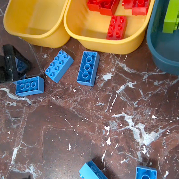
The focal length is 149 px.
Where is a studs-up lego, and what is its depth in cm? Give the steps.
Pixel: (58, 65)
Edge pixels: (50, 78), (67, 54)
Span in pixels = √((67 - 50)² + (78 - 54)²) = 29 px
Actual span ≈ 6.2 cm
Depth = focal length × actual span / span in pixels = 149 × 6.2 / 29 = 31.9 cm
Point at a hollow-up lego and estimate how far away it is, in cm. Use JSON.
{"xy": [29, 85], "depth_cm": 34.8}
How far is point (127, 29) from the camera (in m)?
0.315
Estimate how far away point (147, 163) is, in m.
0.259
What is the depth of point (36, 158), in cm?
32.6
